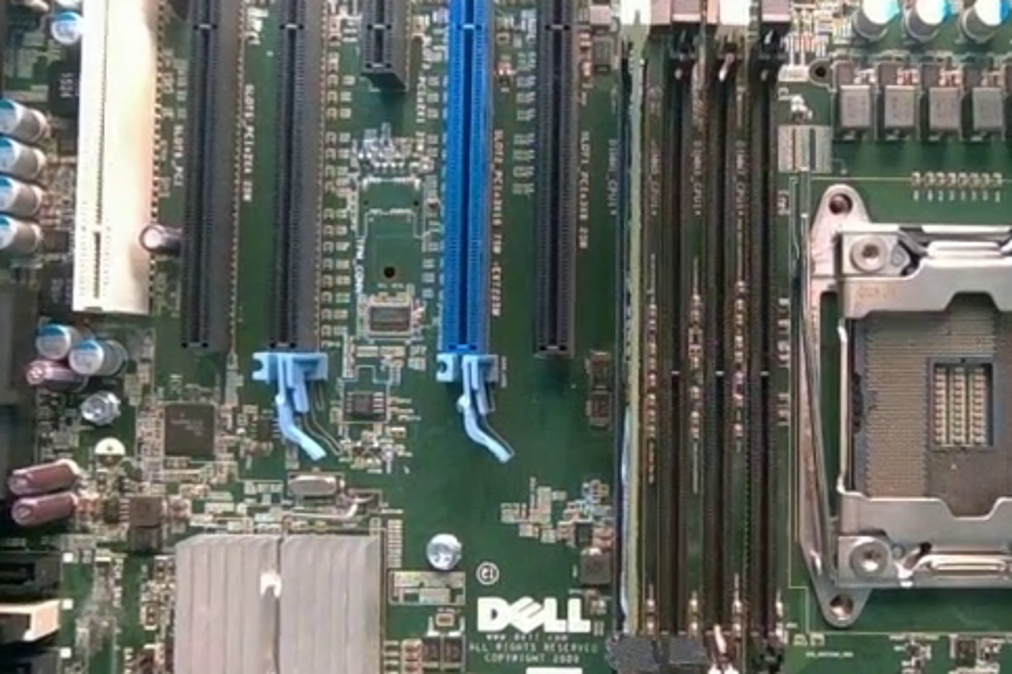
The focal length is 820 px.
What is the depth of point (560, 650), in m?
0.19
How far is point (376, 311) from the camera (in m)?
0.20
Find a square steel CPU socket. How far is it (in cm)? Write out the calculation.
Location: (967, 405)
Endpoints: (971, 586), (974, 229)
Span in pixels = √((974 − 971)² + (586 − 229)²) = 357 px
Real span ≈ 8.3 cm
Distance from the camera = focal length × real span / span in pixels = 820 × 8.3 / 357 = 19.1 cm
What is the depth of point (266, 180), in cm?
19.7
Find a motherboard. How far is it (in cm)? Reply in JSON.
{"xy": [520, 526], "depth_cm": 19.4}
